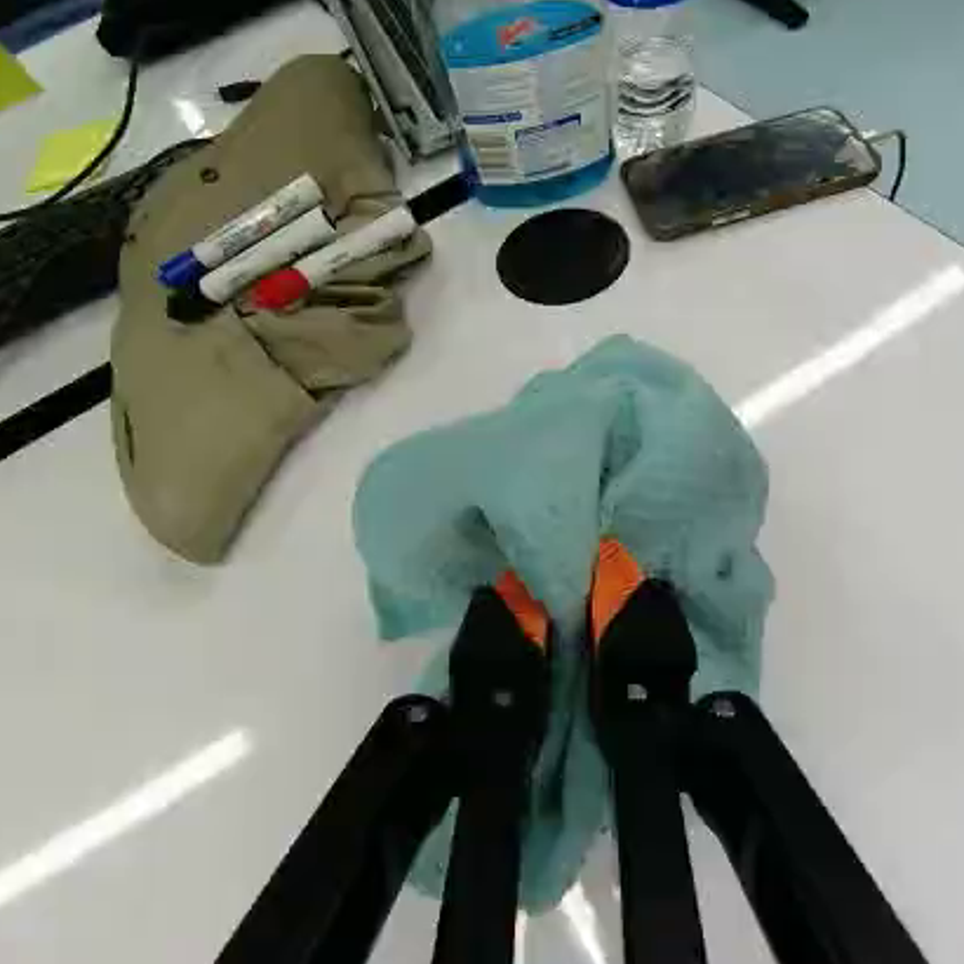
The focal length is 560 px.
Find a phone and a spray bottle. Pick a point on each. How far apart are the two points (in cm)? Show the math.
Phone: pixel (753, 168), depth ≈ 38.0 cm
Spray bottle: pixel (525, 76), depth ≈ 32.7 cm
Difference in the image plane ≈ 15.4 cm
Depth difference = 38.0 - 32.7 = 5.3 cm
Distance = √(difference in the image plane² + depth difference²) = √(15.4² + 5.3²) = 16.3 cm
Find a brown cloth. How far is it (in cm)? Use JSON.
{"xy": [250, 356], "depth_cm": 33.6}
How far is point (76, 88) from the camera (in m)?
0.571
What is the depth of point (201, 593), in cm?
29.7
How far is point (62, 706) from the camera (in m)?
0.278
